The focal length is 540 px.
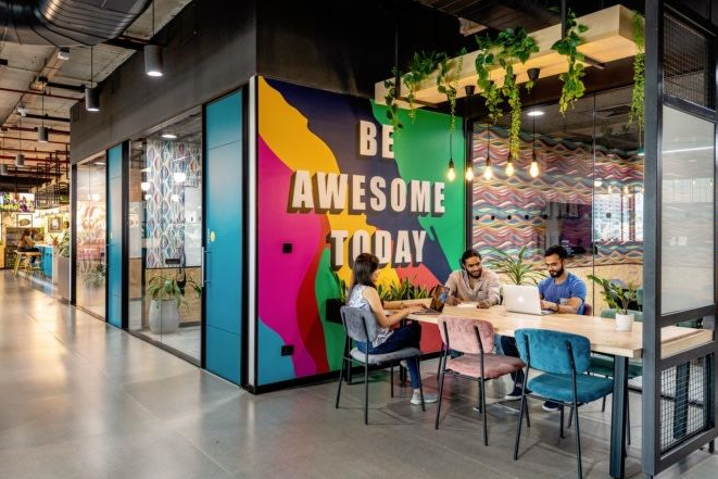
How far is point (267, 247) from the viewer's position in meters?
5.15

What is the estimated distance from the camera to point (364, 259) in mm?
4613

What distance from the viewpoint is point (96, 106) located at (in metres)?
7.85

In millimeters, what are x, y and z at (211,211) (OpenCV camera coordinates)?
(-1587, -304, 5853)

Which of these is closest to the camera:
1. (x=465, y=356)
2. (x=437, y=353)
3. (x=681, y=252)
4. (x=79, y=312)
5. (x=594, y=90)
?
(x=681, y=252)

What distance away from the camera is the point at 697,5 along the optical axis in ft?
14.8

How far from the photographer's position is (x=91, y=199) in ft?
33.3

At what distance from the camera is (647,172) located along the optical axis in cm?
323

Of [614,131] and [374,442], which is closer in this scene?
[374,442]

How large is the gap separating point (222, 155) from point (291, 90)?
40.9 inches

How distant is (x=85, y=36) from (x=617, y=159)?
5.06 m

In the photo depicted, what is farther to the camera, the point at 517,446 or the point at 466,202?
the point at 466,202

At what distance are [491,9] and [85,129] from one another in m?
8.40

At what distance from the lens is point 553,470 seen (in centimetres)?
342

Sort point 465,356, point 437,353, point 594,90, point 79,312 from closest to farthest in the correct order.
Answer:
1. point 465,356
2. point 594,90
3. point 437,353
4. point 79,312

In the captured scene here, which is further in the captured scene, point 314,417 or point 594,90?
point 594,90

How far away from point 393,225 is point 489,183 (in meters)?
1.55

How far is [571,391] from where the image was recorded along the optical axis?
3.44 meters

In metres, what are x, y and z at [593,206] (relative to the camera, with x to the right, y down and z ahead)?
(2.45, -0.34, 5.63)

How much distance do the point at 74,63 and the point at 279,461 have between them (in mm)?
7185

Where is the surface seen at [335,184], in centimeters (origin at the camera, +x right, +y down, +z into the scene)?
(-25, -58, 565)

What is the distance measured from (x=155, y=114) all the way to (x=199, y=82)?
142 cm

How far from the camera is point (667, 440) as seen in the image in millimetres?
3444
